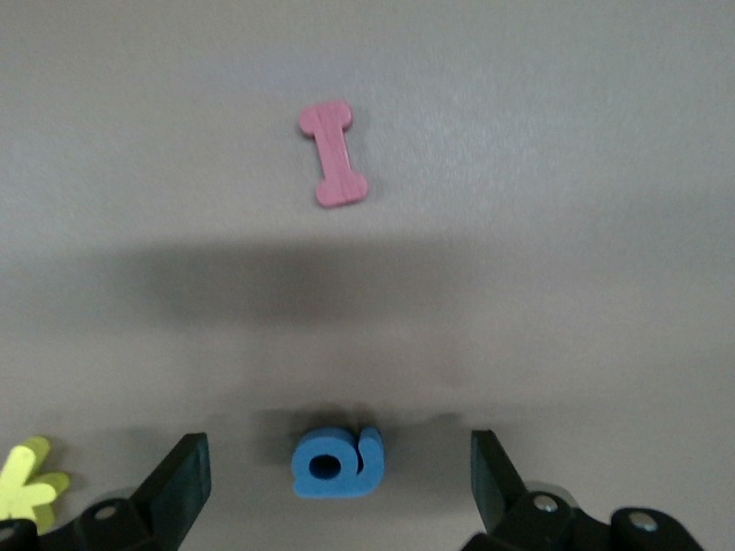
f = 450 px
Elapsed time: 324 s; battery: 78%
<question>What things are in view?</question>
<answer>A pink I-shaped piece, a blue a-shaped piece, part of a yellow piece and two black gripper fingers are on or over a grey surface.</answer>
<question>Distance of point (186, 111) from camera < 10 cm? Answer yes or no.</question>
<answer>no</answer>
<question>Taking 10 cm as the threshold, is point (93, 386) beyond it from the camera? Answer yes or no.</question>
<answer>yes</answer>
<question>how far away is the blue letter @ (337, 462) from the camera in this shot
Report lengths in centimetres. Number only.</question>
<answer>16.2</answer>
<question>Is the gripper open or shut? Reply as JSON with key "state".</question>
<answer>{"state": "open"}</answer>
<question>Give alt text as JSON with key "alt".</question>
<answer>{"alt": "Colourful letter-shaped pieces on a plain grey surface, with black gripper fingers at the bottom edge"}</answer>
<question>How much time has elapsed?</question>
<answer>The elapsed time is 324 s.</answer>
